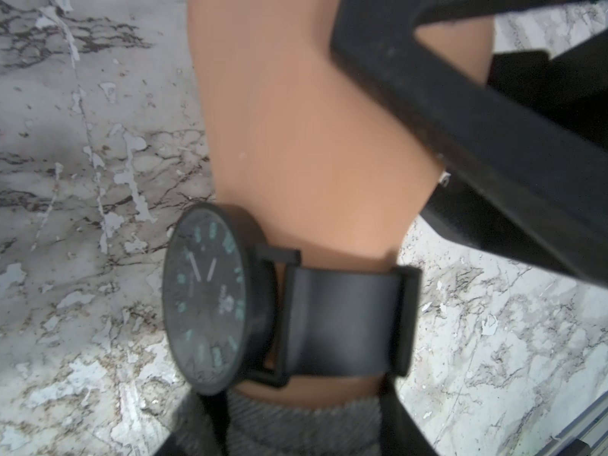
**Question:** Compute the depth of the point at (x=62, y=211) in camera coordinates.
**Answer:** 11.6 centimetres.

**Question:** The point at (x=301, y=209): less than 10 centimetres from camera? True or false?
**Answer:** True.

**Question:** What distance separates the point at (x=132, y=274) from the camera?
**Answer:** 12.9 centimetres.

**Question:** How far off is the point at (x=567, y=314) from whoever took this picture?
**Answer:** 32.8 centimetres.

**Question:** How long would a straight line from the point at (x=159, y=339) to the point at (x=113, y=103) be?
**Answer:** 11.8 centimetres.

**Question:** depth of the point at (x=159, y=339)
**Answer:** 13.5 centimetres.

**Question:** Tell me how far into the scene the point at (x=133, y=409) sits, measured from the camera.
**Answer:** 12.9 centimetres.

**Question:** What's the camera's distance to the point at (x=113, y=103)?
**Answer:** 12.5 centimetres.

